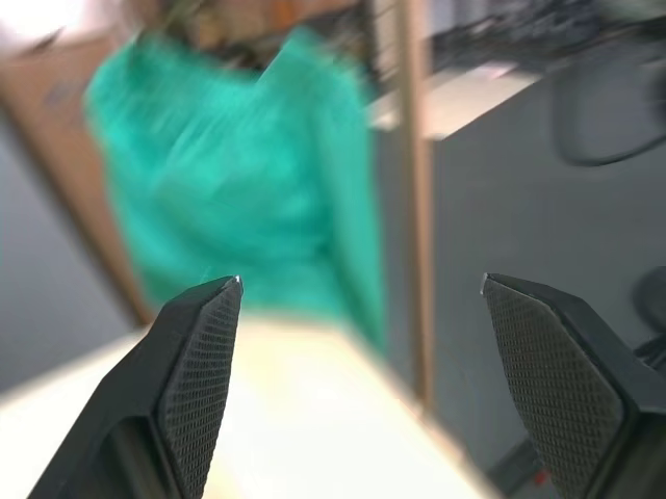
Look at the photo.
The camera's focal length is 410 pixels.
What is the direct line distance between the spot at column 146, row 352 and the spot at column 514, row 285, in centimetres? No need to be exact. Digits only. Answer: 8
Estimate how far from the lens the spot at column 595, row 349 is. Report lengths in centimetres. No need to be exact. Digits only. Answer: 7
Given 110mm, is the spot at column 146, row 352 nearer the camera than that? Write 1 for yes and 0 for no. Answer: 1
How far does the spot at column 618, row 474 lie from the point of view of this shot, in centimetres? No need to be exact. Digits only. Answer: 6
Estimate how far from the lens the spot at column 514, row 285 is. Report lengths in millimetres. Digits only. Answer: 93
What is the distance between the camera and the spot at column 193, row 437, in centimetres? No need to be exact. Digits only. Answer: 7
